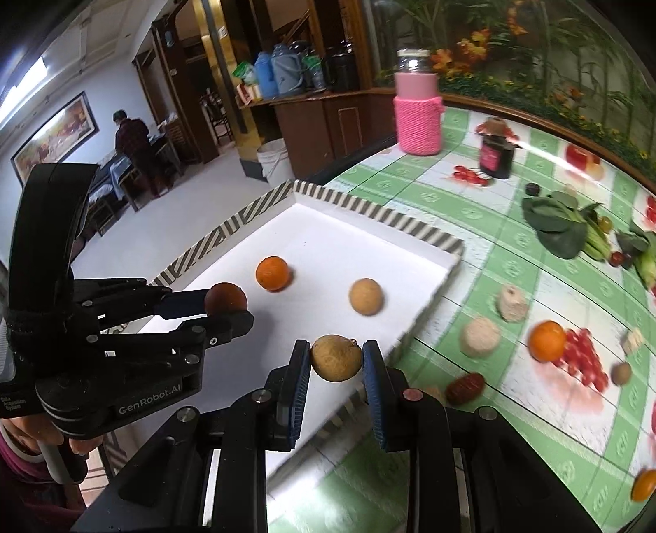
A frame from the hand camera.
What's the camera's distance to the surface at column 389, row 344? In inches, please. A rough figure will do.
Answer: Its depth is about 7 inches.
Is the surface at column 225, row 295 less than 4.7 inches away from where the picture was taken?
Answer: No
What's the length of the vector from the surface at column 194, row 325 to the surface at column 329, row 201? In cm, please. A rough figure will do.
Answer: Looks like 20 centimeters.
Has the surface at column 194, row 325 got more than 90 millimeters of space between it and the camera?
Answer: Yes
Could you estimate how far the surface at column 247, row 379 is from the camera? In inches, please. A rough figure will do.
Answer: Approximately 7 inches.
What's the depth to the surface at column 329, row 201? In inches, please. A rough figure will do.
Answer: Approximately 11 inches.
